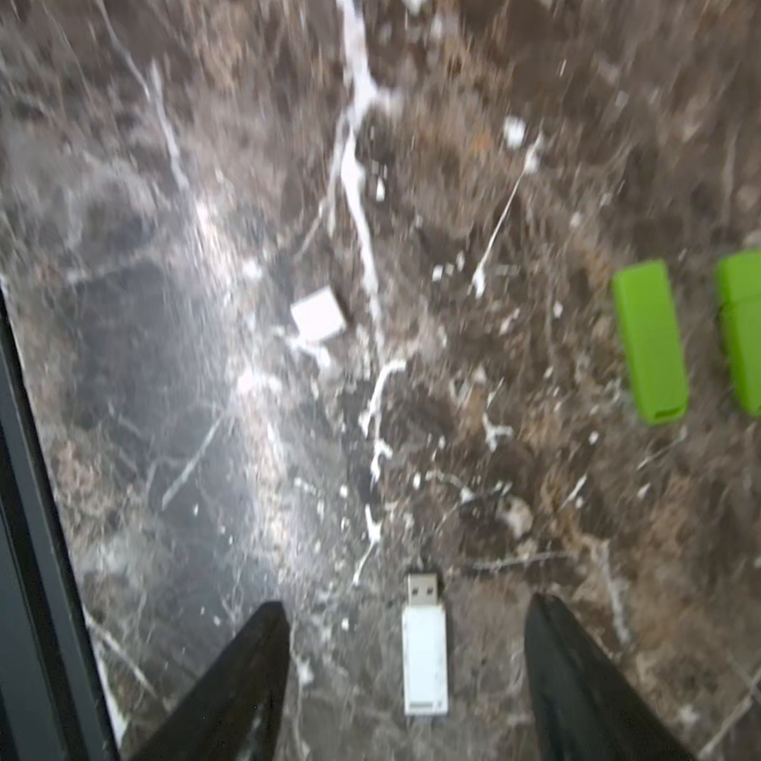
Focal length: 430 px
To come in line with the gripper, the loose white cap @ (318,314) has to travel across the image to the right.
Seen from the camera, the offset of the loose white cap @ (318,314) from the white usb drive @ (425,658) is 4 centimetres to the left, 13 centimetres up and 1 centimetre back.
